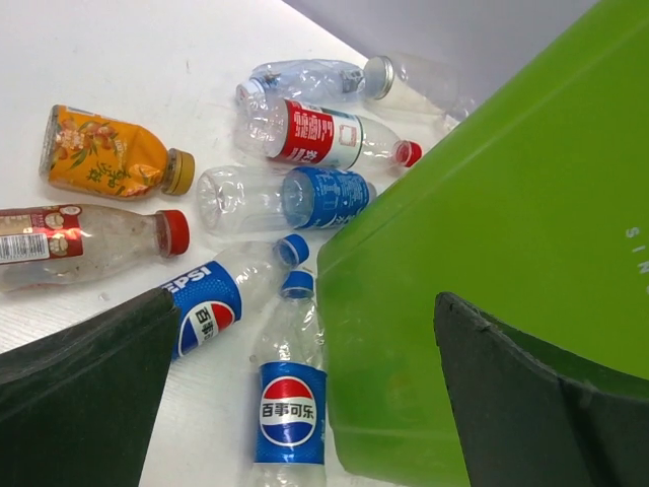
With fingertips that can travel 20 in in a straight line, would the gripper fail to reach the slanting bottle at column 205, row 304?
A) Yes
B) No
B)

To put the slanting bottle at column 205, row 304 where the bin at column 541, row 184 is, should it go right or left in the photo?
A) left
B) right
B)

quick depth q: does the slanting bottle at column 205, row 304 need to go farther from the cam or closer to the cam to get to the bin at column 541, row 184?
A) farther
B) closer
B)

